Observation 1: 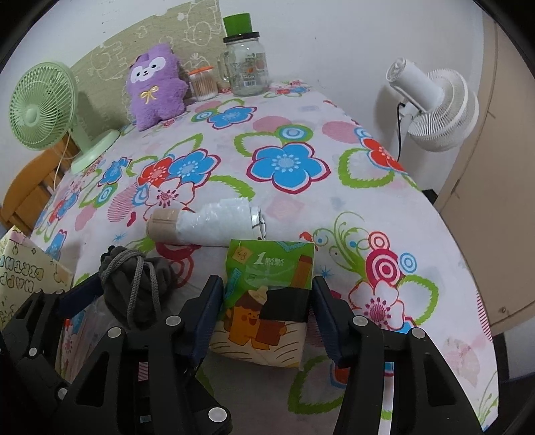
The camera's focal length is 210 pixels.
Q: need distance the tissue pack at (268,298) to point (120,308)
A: approx. 98mm
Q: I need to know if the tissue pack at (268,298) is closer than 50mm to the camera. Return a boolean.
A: false
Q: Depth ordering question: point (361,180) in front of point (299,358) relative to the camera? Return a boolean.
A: false
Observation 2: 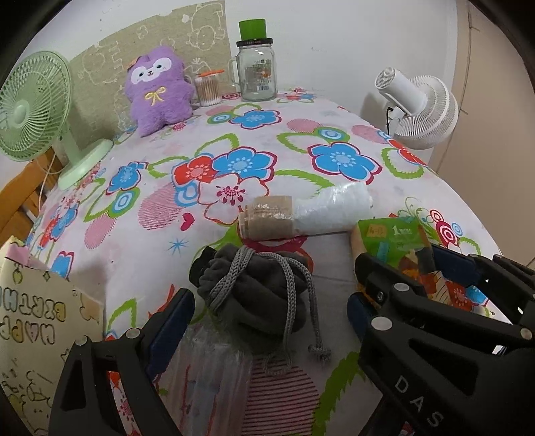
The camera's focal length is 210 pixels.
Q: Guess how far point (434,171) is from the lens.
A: approx. 873mm
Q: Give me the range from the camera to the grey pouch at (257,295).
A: approx. 93mm
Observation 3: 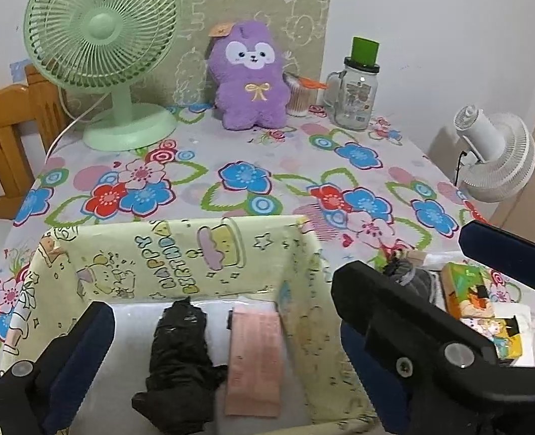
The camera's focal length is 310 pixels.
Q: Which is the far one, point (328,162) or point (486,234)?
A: point (328,162)
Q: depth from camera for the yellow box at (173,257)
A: approx. 218mm
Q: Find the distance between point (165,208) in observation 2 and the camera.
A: approx. 181mm
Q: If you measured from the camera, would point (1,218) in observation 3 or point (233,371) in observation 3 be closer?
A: point (233,371) in observation 3
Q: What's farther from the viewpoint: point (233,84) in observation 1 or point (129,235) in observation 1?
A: point (233,84) in observation 1
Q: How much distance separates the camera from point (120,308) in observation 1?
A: approx. 103mm
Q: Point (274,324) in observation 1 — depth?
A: approx. 93mm
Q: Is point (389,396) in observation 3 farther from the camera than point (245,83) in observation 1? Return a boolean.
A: false
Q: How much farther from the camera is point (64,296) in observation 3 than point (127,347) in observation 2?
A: 129mm
